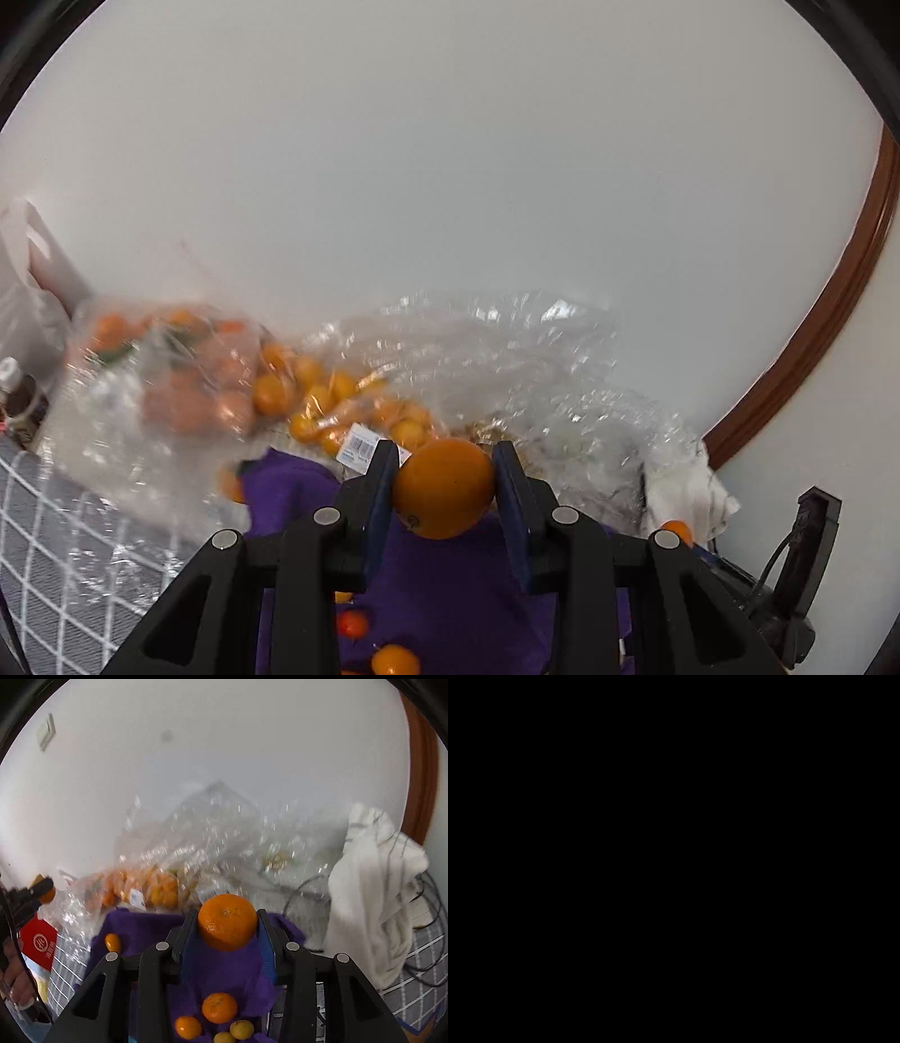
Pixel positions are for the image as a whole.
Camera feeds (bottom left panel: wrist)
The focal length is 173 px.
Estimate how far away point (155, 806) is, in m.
0.284
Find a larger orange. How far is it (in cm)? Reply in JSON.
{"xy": [227, 925], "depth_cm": 9.7}
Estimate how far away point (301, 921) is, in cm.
22.4
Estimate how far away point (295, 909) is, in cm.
23.7
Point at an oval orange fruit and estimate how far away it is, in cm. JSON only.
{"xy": [112, 942], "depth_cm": 24.4}
